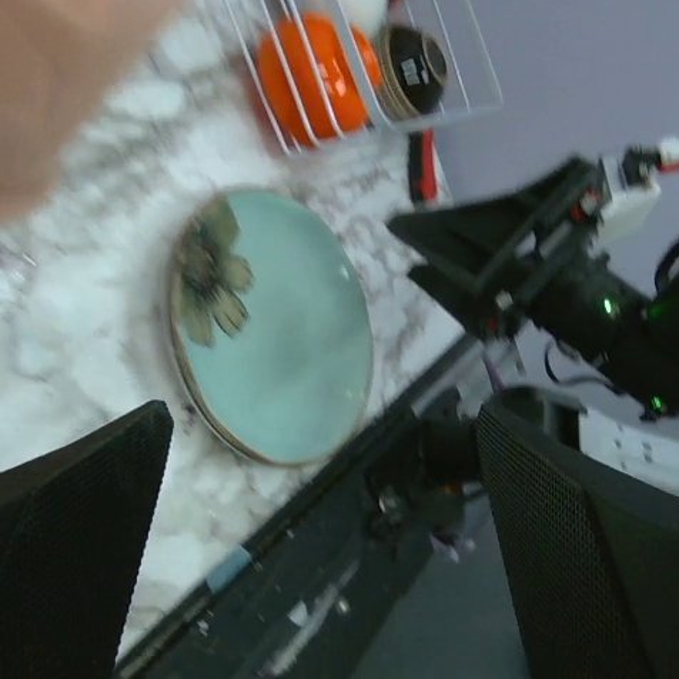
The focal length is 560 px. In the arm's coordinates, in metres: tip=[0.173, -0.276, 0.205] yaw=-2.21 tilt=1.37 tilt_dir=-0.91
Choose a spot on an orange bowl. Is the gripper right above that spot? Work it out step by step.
Orange bowl: at (347, 107)
Spot straight below the gripper: (12, 475)
Error right in the picture: about 0.158 m
Error up in the picture: about 0.292 m
Picture right, in the arm's axes = (cos(yaw), sin(yaw)) = (cos(-2.21), sin(-2.21)) = (-0.597, -0.803)
Picture up, in the arm's axes = (-sin(yaw), cos(yaw)) = (0.803, -0.597)
Move = error right * picture right + error up * picture up = 0.158 * (-0.597, -0.803) + 0.292 * (0.803, -0.597) = (0.140, -0.301) m
Target = tip + move = (0.173, -0.276) + (0.140, -0.301) = (0.313, -0.577) m
Distance to move = sqrt(0.140^2 + (-0.301)^2) = 0.332 m
Lined up (within 0.02 m)? 0.332 >= 0.02, so no
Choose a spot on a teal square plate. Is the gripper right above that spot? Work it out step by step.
Teal square plate: at (267, 307)
Spot straight below the gripper: (12, 475)
Error right in the picture: about 0.140 m
Error up in the picture: about 0.132 m
Picture right, in the arm's axes = (cos(yaw), sin(yaw)) = (cos(-2.21), sin(-2.21)) = (-0.597, -0.803)
Picture up, in the arm's axes = (-sin(yaw), cos(yaw)) = (0.803, -0.597)
Move = error right * picture right + error up * picture up = 0.140 * (-0.597, -0.803) + 0.132 * (0.803, -0.597) = (0.022, -0.191) m
Target = tip + move = (0.173, -0.276) + (0.022, -0.191) = (0.195, -0.467) m
Distance to move = sqrt(0.022^2 + (-0.191)^2) = 0.192 m
Lined up (within 0.02 m)? 0.192 >= 0.02, so no
